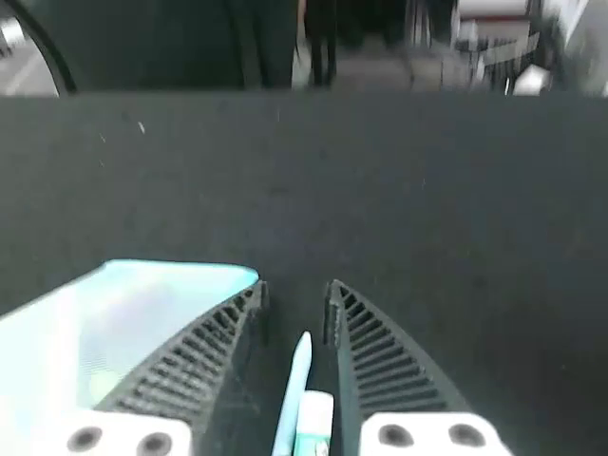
Query: Quick one: the surface at (449, 432) nearer the lens than the blue pen seen at (295, 381)?
A) Yes
B) No
Result: A) Yes
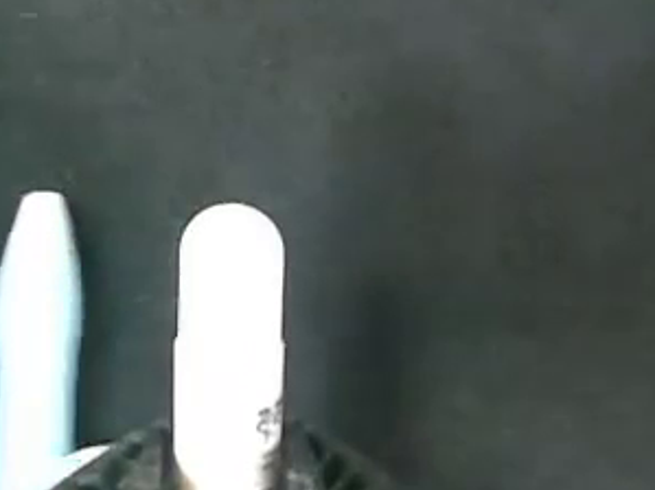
Query: Quick one: the pale blue pen seen at (33, 327) nearer the lens than the white pen seen at (231, 316)?
A) No
B) Yes
Result: A) No
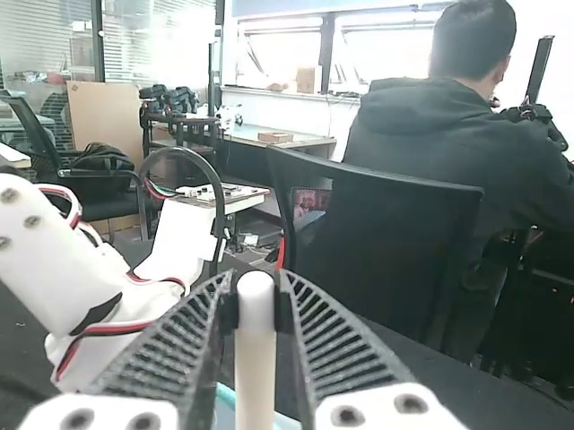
Query: Quick one: the white cylindrical stick seen at (256, 339) nearer the lens than the surface at (286, 49)?
A) No
B) Yes
Result: B) Yes
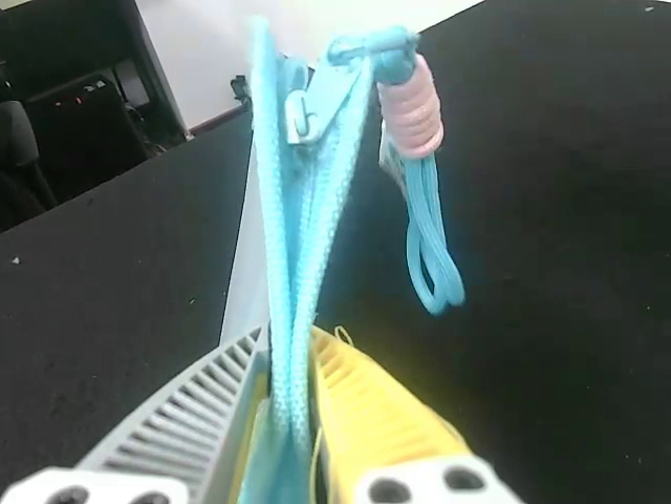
Query: Quick one: the zipper slider seen at (315, 100) nearer the lens than the surface at (203, 480)?
A) No
B) Yes
Result: A) No
